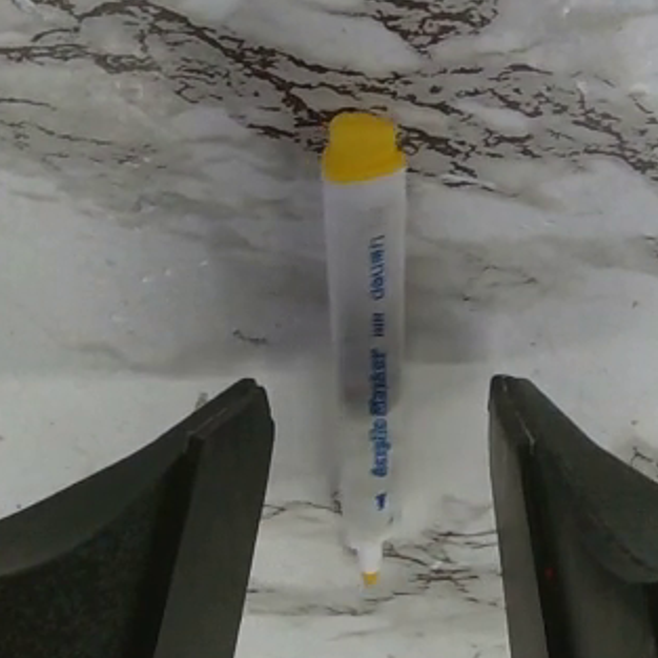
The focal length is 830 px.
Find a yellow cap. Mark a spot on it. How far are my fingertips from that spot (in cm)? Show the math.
Where the fingertips would meet: pixel (377, 395), depth ≈ 14.9 cm
Yellow cap: pixel (360, 154), depth ≈ 12.6 cm
Ahead = object depth − fingertip depth = 12.6 − 14.9 = -2.3 cm
Right of the fingertips ≈ -0.2 cm
Down from the fingertips ≈ -4.0 cm
Distance = √(ahead² + right² + down²) = √((-2.3)² + (-0.2)² + (-4.0)²) = 4.6 cm
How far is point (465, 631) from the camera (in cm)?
21.4
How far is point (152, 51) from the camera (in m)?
0.122
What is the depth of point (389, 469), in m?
0.170
